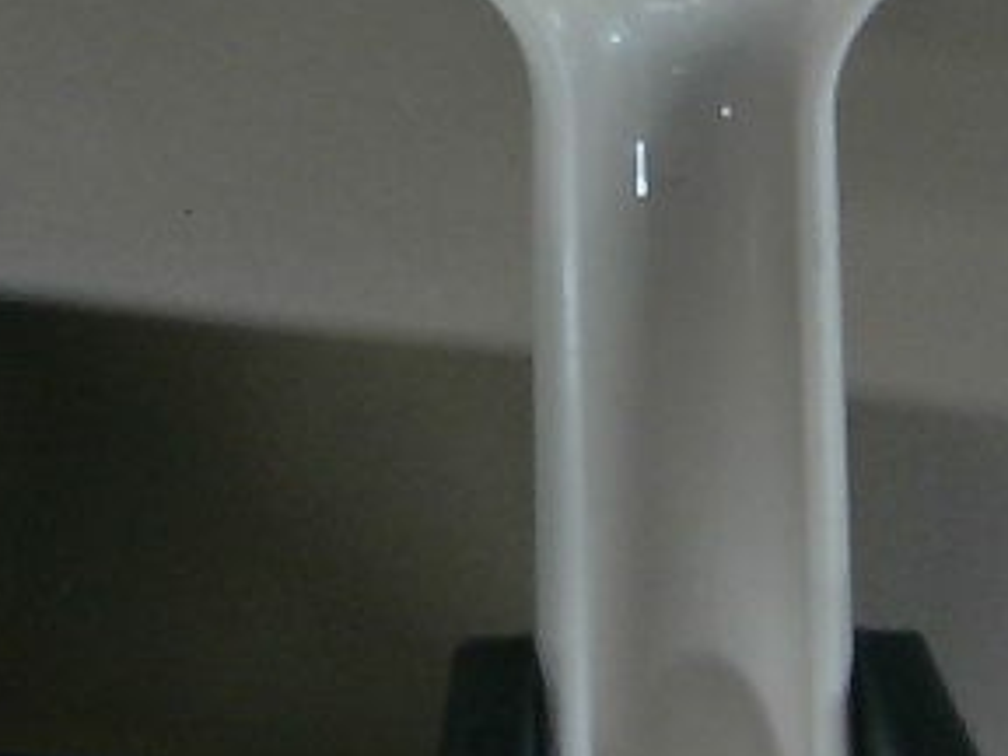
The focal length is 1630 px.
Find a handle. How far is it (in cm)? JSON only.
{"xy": [687, 197], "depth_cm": 16.2}
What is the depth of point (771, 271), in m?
0.162
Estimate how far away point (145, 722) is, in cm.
25.6
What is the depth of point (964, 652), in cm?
26.1
